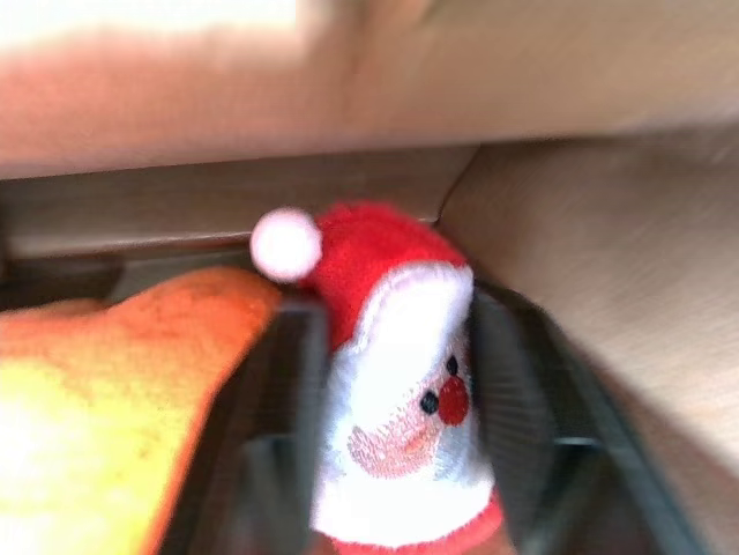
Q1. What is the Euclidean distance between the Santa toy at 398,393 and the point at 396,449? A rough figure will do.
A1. approximately 0.01 metres

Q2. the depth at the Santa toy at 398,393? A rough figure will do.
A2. approximately 0.08 metres

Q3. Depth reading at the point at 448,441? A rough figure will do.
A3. approximately 0.09 metres

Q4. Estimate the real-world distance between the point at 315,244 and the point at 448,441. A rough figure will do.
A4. approximately 0.05 metres

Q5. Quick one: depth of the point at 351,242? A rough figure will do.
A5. approximately 0.09 metres

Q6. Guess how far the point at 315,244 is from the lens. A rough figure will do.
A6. approximately 0.09 metres

